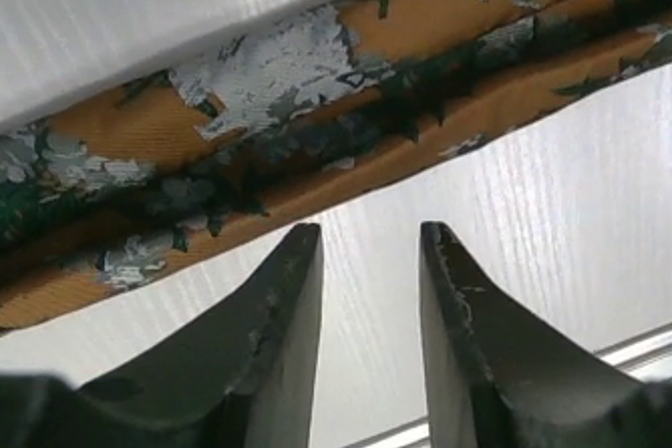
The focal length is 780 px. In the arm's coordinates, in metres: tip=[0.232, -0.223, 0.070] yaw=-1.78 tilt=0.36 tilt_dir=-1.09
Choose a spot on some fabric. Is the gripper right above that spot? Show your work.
Fabric: at (318, 109)
Spot straight below the gripper: (304, 90)
Gap right in the picture ≈ 0.003 m
Gap up in the picture ≈ -0.006 m
Picture right, in the arm's axes = (cos(yaw), sin(yaw)) = (cos(-1.78), sin(-1.78)) = (-0.208, -0.978)
Picture up, in the arm's axes = (-sin(yaw), cos(yaw)) = (0.978, -0.208)
Move = gap right × picture right + gap up × picture up = 0.003 × (-0.208, -0.978) + (-0.006) × (0.978, -0.208) = (-0.006, -0.002) m
New position = tip + move = (0.232, -0.223) + (-0.006, -0.002) = (0.226, -0.225) m
Distance to move = √((-0.006)² + (-0.002)²) = 0.006 m
Lined up (within 0.02 m)? 0.006 < 0.02, so yes
